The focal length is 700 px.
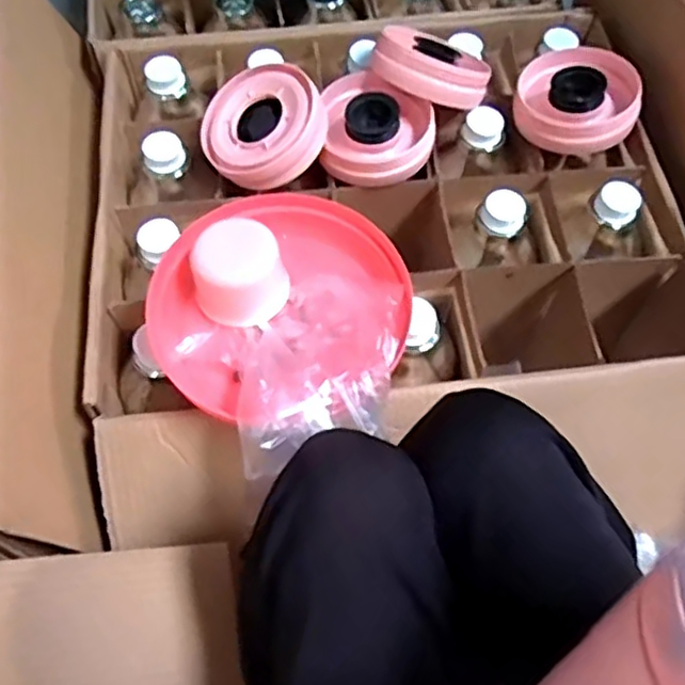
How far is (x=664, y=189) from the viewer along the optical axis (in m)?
0.759

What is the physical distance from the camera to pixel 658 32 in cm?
81.8

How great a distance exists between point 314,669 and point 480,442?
0.520 feet

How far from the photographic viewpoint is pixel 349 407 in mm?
557

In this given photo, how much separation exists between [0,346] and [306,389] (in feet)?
0.878

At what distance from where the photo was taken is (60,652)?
49.0 centimetres

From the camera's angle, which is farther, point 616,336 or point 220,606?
point 616,336

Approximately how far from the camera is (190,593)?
1.823 ft

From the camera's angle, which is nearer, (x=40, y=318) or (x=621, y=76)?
(x=40, y=318)

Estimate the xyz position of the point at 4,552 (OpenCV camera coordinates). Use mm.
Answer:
(-262, 163, 543)

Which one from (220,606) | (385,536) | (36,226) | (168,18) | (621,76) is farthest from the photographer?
(168,18)

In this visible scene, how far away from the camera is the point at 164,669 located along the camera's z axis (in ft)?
1.709

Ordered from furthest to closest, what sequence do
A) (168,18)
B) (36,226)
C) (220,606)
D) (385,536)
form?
1. (168,18)
2. (36,226)
3. (220,606)
4. (385,536)

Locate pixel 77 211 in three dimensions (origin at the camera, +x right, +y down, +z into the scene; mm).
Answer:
(-296, -146, 782)

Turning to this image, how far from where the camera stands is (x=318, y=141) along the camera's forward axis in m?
0.731

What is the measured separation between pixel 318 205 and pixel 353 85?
20.1 centimetres

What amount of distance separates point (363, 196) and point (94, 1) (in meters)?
0.499

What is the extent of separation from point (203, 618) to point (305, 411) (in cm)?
18.0

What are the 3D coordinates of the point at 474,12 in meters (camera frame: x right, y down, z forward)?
(0.174, -0.435, 0.924)

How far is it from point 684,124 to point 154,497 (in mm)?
684

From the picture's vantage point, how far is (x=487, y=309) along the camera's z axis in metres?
0.744

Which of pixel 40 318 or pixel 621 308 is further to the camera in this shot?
pixel 621 308

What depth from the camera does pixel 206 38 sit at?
0.876 m
